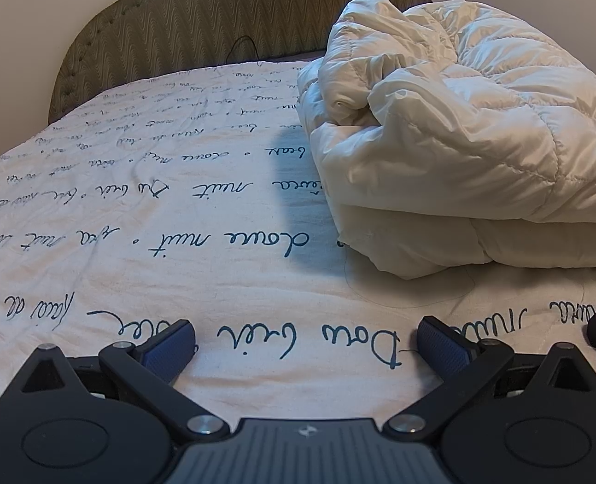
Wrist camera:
### how far behind the cream quilted puffer garment at x=485, y=164, depth-wise, is the padded olive headboard at x=238, y=8? No need to be exact. Write numbers in words.
eight hundred fifty-three millimetres

### Ranking the bed sheet at x=125, y=209 and the point at x=488, y=176 by distance from the camera, which comes out farther?
the bed sheet at x=125, y=209

### Say the depth of the point at x=59, y=270. No need to be exact. Write numbers in words.
one hundred eighty-one millimetres

### How distant is the cream quilted puffer garment at x=485, y=164 from the point at x=537, y=305? No need to be exact. Write numbers in words.
eighty millimetres

### Tell me how far into the scene the point at x=356, y=322 sits, measured from the camera. No need to be exact. Write numbers in words.
one hundred forty-six millimetres

### Has the point at x=143, y=299 got more than 96 millimetres of space between it and the camera?
yes

### Looking at this photo, what's the depth of the point at x=193, y=337? No need to be exact. Write numbers in words.
one hundred thirty-four millimetres

